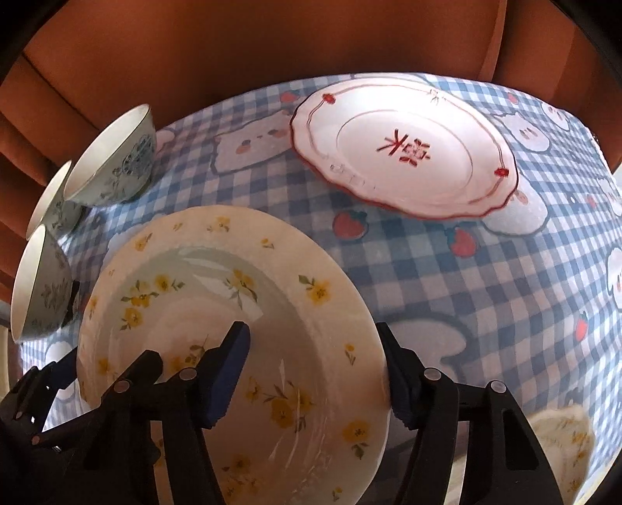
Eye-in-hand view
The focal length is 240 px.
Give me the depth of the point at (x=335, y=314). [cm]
9.4 centimetres
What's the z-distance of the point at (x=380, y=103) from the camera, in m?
0.177 metres
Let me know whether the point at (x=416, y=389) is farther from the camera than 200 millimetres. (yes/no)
No
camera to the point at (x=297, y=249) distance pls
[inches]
4.2 inches
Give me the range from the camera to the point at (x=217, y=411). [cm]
6.4 centimetres
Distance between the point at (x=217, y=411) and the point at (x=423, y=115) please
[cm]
25.5 centimetres
